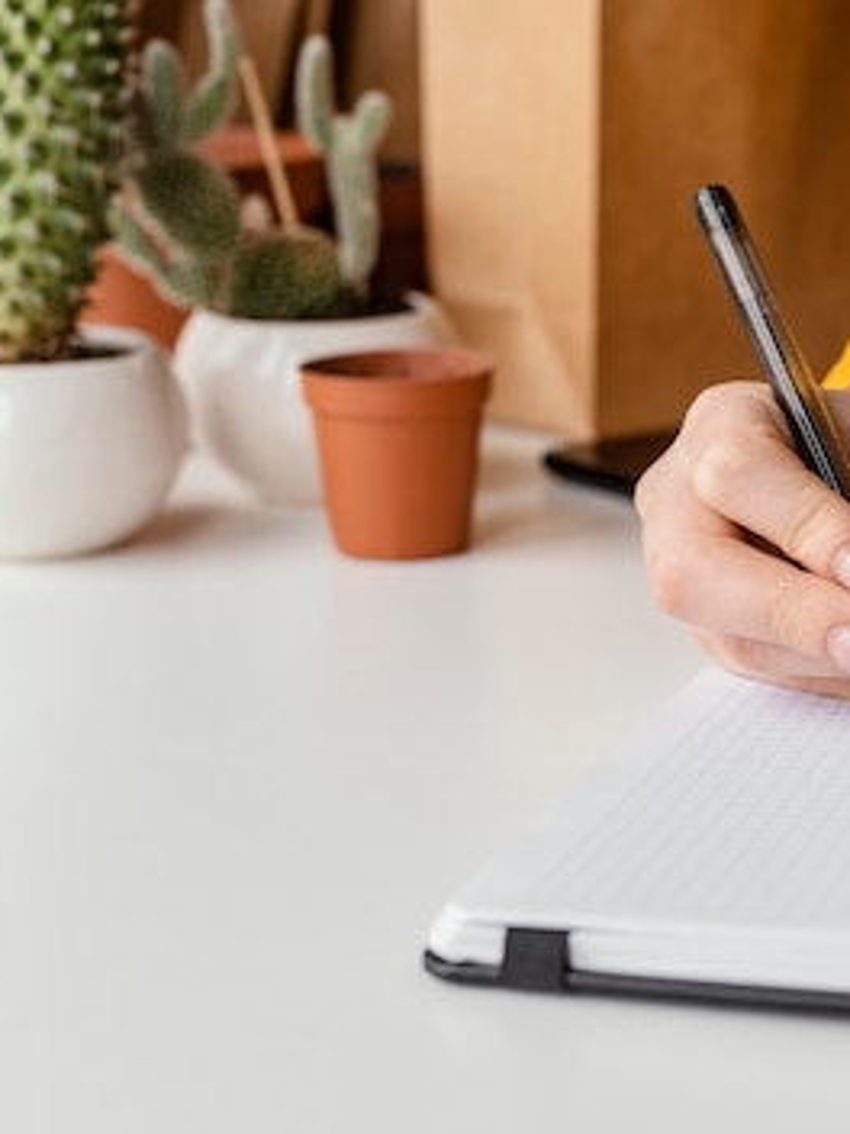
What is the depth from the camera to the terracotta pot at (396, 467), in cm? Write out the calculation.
Edge pixels: (395, 350), (395, 561)
True size across the view ≈ 8.7 cm
Apparent size = 561 - 350 = 211 px
Focal length ≈ 2430 px
Depth = focal length × true size / apparent size = 2430 × 8.7 / 211 = 100.2 cm
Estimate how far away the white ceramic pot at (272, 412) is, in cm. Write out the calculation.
Edge pixels: (177, 342), (453, 342)
True size across the view ≈ 12.4 cm
Apparent size = 453 - 177 = 276 px
Depth = focal length × true size / apparent size = 2430 × 12.4 / 276 = 109.2 cm
